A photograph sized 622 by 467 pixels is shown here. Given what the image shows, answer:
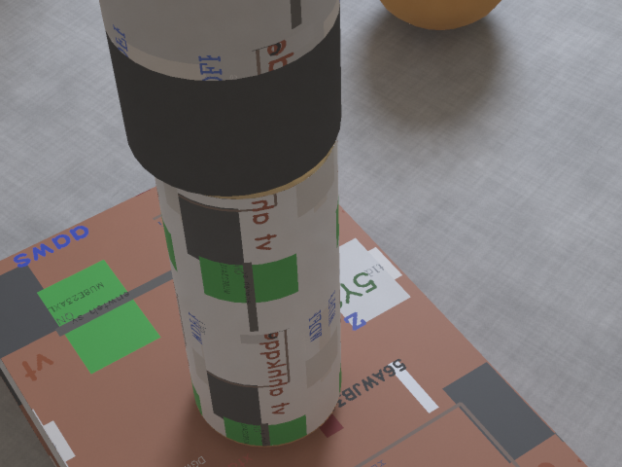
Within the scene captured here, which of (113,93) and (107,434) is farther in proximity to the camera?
(113,93)

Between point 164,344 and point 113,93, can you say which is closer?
point 164,344

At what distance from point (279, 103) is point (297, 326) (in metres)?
0.095

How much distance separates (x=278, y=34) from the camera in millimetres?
278

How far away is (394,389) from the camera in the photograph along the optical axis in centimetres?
43.2

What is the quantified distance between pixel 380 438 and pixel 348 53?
248 mm

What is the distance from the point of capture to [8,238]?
529mm

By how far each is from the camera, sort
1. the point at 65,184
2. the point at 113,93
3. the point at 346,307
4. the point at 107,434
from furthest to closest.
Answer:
the point at 113,93 → the point at 65,184 → the point at 346,307 → the point at 107,434

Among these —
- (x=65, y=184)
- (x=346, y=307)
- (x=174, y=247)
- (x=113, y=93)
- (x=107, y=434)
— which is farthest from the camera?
(x=113, y=93)

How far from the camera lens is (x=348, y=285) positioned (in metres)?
0.464

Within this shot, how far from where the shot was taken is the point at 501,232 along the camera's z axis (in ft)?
1.718

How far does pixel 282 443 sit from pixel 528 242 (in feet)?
0.539

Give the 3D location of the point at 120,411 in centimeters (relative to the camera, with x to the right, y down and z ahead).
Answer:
(-6.8, 6.4, 42.9)

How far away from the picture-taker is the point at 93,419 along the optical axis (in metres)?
0.427

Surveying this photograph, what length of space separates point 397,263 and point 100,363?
14.0 cm

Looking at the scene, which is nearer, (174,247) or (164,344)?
(174,247)

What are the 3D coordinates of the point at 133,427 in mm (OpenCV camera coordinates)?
(-63, 69, 424)

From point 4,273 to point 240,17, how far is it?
0.238 m

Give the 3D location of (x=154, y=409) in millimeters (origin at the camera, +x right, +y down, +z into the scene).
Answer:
(-56, 63, 429)

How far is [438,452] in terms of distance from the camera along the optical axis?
1.357ft

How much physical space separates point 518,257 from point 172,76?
265 millimetres

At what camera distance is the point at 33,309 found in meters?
0.461

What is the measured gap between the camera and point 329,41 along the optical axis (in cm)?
29.7
